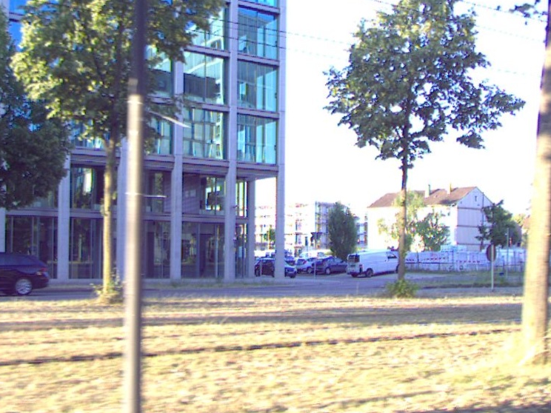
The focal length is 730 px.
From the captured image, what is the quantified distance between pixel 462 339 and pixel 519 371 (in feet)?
11.5

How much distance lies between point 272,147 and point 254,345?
4135 cm

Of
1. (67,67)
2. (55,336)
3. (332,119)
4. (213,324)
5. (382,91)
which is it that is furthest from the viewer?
(332,119)

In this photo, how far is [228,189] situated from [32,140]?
21428mm

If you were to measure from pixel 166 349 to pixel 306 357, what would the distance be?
5.62 feet

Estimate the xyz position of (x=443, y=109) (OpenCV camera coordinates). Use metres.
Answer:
(5.23, -2.96, 24.28)

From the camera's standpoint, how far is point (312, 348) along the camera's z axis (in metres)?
9.51

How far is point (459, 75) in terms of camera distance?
24339 mm

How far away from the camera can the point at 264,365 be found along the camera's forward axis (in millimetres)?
8008

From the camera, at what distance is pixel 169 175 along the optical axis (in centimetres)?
4543

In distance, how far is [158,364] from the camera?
7.82m

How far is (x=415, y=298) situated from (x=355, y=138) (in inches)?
214

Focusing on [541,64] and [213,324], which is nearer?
[541,64]

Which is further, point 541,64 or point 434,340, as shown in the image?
point 434,340

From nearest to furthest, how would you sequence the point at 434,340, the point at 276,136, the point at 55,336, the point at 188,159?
the point at 55,336, the point at 434,340, the point at 188,159, the point at 276,136

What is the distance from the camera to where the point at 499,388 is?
21.7 feet

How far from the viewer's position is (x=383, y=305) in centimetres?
1654

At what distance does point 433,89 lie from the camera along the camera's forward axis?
2488 cm

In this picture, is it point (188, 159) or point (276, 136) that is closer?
point (188, 159)

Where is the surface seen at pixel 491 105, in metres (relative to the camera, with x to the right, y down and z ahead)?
(6.69, -3.05, 24.38)

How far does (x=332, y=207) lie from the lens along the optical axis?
73231 mm

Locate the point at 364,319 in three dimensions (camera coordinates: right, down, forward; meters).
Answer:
(1.55, 1.93, 13.24)

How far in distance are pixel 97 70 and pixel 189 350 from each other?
10.8 m
